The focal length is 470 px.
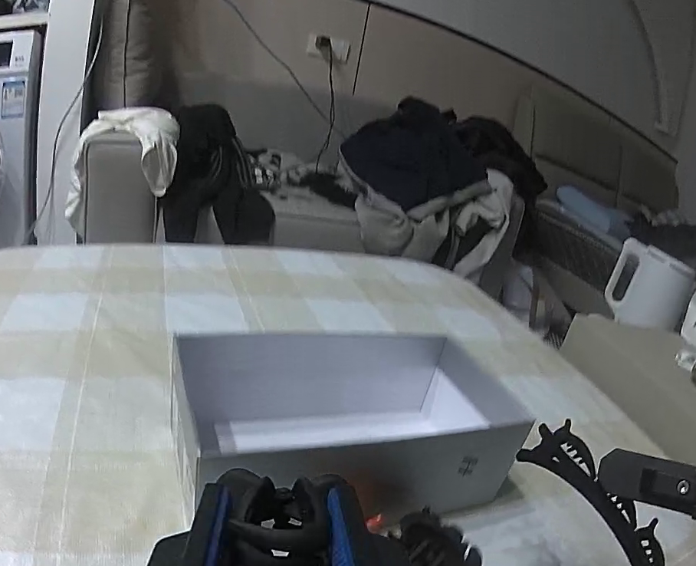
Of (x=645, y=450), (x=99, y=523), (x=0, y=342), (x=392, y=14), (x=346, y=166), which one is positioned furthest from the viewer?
(x=392, y=14)

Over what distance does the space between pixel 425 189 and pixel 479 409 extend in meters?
1.171

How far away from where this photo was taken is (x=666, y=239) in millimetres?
1977

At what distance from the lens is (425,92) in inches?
80.20

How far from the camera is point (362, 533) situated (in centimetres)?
9.0

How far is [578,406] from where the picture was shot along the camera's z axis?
411mm

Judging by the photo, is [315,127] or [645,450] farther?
[315,127]

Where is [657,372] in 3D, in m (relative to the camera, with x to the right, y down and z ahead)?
(0.343, 0.075, 0.431)

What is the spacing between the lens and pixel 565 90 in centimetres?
228.6

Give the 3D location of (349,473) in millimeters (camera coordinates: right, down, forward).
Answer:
(2, 83, 195)

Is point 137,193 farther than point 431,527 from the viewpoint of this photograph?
Yes

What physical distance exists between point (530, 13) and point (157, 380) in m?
2.562

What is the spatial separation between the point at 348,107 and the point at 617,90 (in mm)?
1864

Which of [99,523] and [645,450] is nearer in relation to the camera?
[99,523]

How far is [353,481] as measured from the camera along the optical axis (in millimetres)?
199

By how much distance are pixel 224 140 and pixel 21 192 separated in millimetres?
614

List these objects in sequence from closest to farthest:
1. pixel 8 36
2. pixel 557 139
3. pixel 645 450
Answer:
pixel 645 450 → pixel 8 36 → pixel 557 139

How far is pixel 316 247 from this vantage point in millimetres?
1286

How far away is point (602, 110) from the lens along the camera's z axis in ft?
7.914

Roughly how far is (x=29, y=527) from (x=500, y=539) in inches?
10.09

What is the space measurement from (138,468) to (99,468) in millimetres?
22

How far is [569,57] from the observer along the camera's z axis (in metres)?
2.215

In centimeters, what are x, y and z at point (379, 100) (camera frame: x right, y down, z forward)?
(15.9, -81.0, 198.1)
